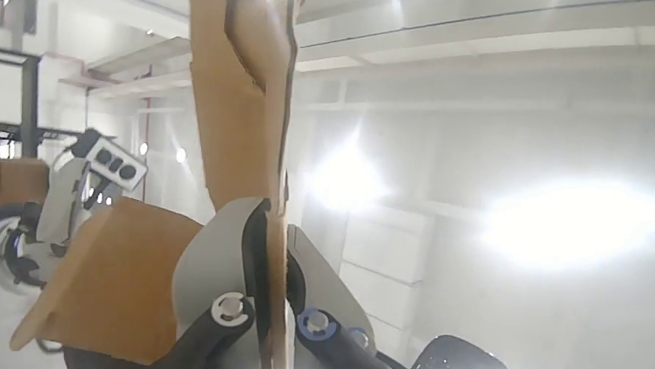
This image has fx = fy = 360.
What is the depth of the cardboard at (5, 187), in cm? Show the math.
Physical span ≈ 8.6 cm
Opposite edges: (5, 159), (6, 203)
Apparent span = √((6 - 5)² + (203 - 159)²) = 44 px
Depth = focal length × physical span / apparent span = 360 × 8.6 / 44 = 70.4 cm
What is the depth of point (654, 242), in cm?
360.7
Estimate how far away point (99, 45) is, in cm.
669.8
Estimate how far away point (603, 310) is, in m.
3.966
